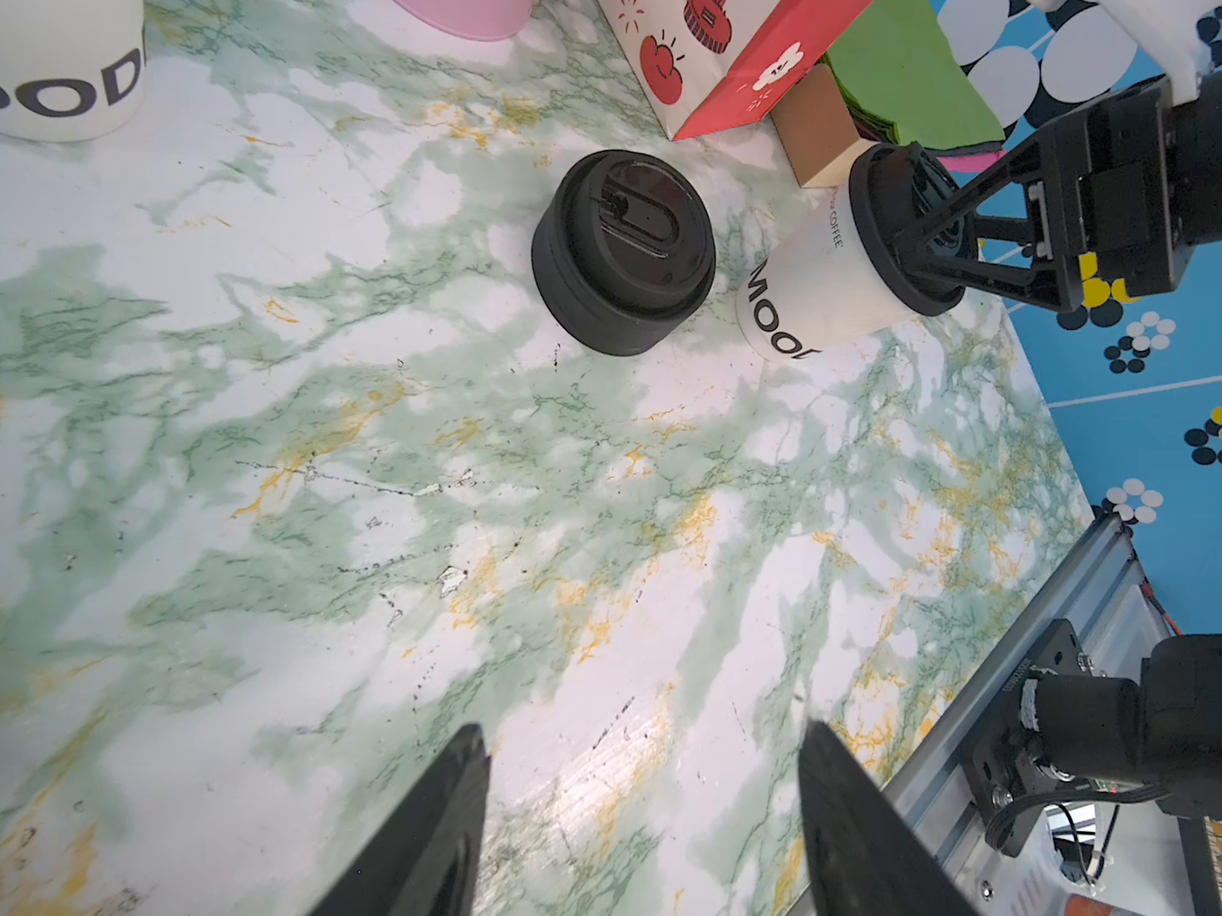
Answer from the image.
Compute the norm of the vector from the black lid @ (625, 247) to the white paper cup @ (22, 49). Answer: Approximately 0.20 m.
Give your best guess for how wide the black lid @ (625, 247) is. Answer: My estimate is 0.09 m.
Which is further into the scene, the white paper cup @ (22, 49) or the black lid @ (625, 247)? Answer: I'd go with the black lid.
